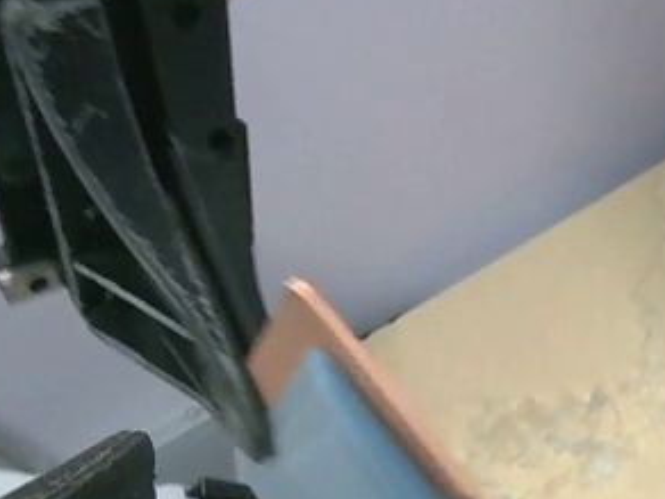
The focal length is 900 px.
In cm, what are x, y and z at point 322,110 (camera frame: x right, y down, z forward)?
(-0.6, -10.3, 69.5)

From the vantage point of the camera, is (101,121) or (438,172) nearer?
(101,121)

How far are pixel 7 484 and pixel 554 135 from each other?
0.484 m

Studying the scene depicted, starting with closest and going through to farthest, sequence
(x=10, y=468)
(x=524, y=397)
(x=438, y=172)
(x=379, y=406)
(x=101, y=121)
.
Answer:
(x=379, y=406) → (x=101, y=121) → (x=524, y=397) → (x=438, y=172) → (x=10, y=468)

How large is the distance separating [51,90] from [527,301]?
1.772ft

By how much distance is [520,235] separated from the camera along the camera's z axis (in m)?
0.784

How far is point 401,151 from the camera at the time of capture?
72.3 cm

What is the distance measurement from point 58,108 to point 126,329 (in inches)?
2.86

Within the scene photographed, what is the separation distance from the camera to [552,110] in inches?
28.27

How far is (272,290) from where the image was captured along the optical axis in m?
0.790

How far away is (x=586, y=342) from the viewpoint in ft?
2.122

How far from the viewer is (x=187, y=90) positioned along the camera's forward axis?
0.235m

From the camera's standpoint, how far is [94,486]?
0.125 metres

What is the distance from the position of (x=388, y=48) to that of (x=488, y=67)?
8.0cm

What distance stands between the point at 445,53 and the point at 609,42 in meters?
0.129

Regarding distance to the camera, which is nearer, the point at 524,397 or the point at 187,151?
the point at 187,151

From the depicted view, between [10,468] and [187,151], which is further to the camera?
[10,468]

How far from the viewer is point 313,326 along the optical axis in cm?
19.4

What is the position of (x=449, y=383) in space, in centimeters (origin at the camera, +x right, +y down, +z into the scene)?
(9.3, 10.6, 69.6)

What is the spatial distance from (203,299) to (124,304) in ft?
0.155

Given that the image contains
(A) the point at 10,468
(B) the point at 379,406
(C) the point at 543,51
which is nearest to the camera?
(B) the point at 379,406

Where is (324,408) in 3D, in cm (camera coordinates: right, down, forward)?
(-0.2, 3.6, 19.9)

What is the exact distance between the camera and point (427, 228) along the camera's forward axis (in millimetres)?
770
